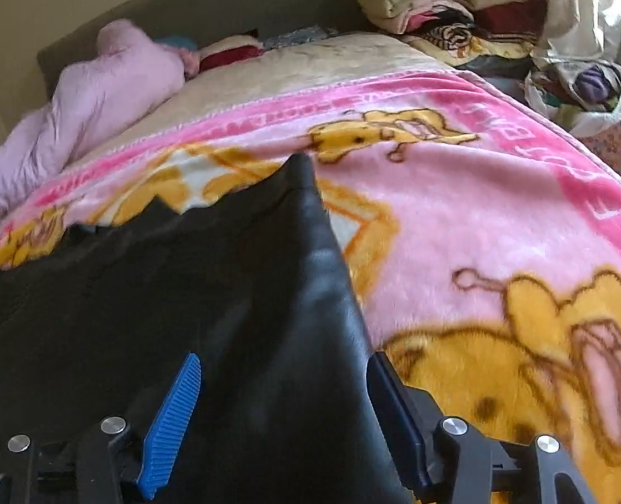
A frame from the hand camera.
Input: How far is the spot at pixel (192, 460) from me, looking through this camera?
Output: The spot at pixel (192, 460) sits about 123 millimeters away.
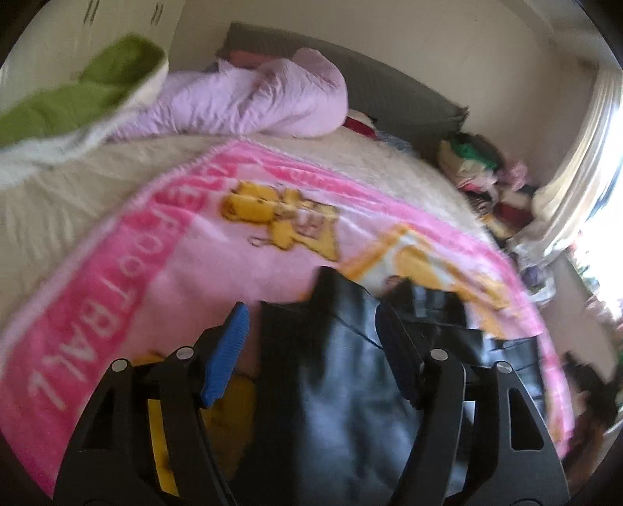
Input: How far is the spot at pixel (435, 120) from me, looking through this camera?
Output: The spot at pixel (435, 120) sits about 1564 millimeters away.
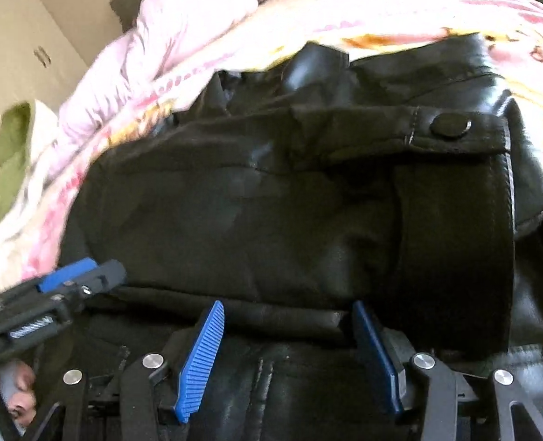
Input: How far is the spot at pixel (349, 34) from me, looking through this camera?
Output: The spot at pixel (349, 34) sits about 331 millimeters away.
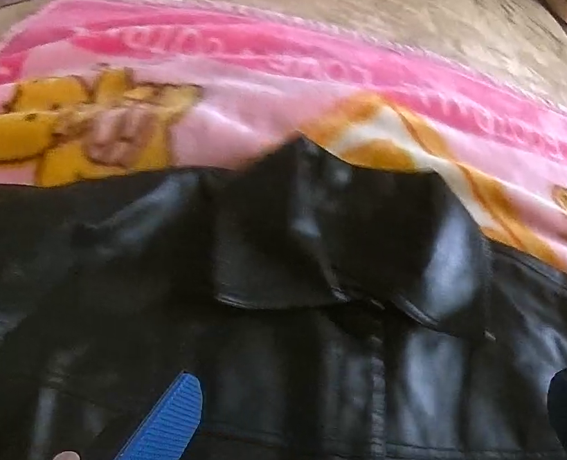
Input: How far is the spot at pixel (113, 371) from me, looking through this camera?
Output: The spot at pixel (113, 371) sits about 212 millimeters away.
